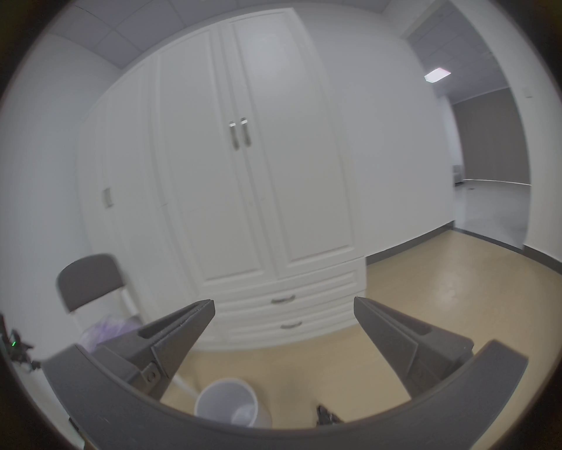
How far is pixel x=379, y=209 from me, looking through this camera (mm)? about 1152 millimeters
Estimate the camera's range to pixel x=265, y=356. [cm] about 67.3 centimeters
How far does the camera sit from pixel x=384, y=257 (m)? about 1.256 meters
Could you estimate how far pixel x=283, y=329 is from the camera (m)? about 0.692 meters
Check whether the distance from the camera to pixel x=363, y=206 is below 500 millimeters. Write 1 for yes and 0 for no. 0
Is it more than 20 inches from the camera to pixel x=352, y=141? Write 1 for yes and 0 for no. 1
